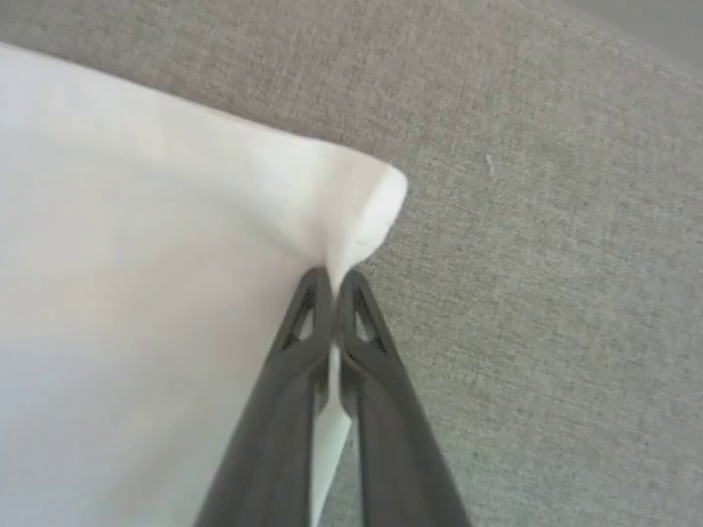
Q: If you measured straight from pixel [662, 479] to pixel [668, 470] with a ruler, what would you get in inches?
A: 0.1 inches
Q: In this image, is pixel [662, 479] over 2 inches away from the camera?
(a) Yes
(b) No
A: a
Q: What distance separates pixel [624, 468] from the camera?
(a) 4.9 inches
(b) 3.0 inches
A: a
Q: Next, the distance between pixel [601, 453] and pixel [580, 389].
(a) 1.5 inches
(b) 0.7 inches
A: b
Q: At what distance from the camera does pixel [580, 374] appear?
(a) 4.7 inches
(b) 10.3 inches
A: a
